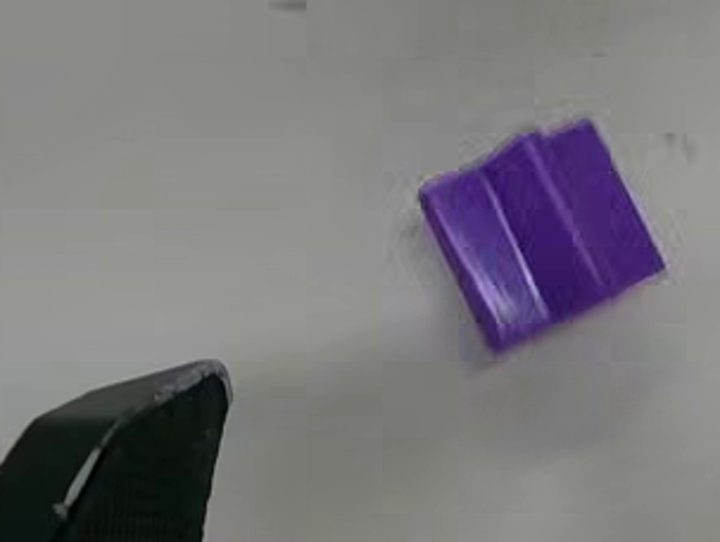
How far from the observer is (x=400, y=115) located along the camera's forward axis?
0.162 meters

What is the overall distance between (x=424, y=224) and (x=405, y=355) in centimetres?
2.3

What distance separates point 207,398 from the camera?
0.324ft

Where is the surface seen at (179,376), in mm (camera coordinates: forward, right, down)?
(95, -18, 11)

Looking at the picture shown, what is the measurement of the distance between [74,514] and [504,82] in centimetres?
12.1

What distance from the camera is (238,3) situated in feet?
0.532

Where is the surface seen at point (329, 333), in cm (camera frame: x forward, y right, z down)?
(15.1, -0.5, 1.0)

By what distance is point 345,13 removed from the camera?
6.48 inches

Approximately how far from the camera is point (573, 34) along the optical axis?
170 millimetres

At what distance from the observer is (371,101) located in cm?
16.2

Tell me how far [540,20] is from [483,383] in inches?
2.66

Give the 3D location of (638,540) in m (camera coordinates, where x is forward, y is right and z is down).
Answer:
(0.144, 0.045, 0.043)

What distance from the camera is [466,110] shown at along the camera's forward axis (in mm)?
164

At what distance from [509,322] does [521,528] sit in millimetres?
34

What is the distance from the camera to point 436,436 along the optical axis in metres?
0.149

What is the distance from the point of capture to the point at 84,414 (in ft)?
0.254

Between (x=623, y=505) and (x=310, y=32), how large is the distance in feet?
0.313
